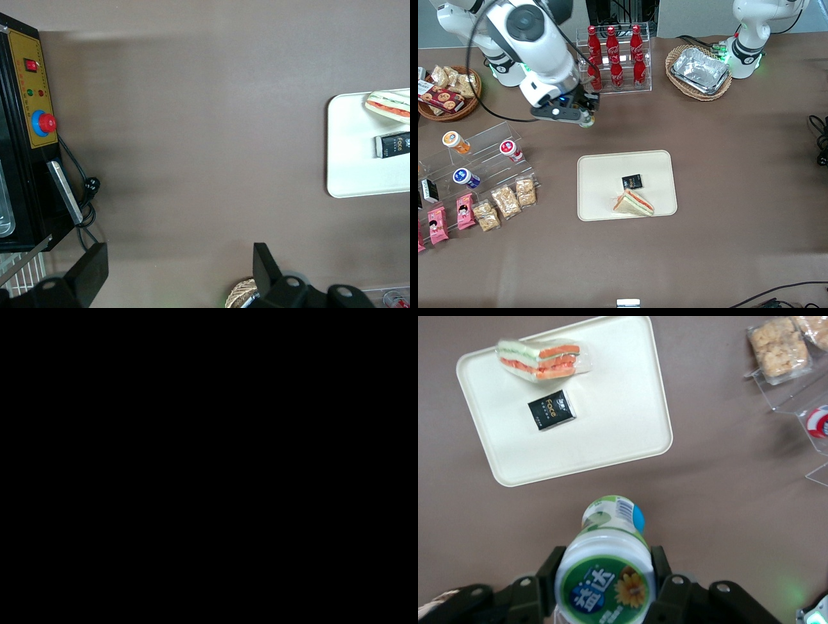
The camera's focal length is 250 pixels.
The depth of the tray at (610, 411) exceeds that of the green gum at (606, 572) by 35.9 cm.
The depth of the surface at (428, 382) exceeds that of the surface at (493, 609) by 39.1 cm.
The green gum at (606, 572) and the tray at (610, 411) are 39.6 cm apart.
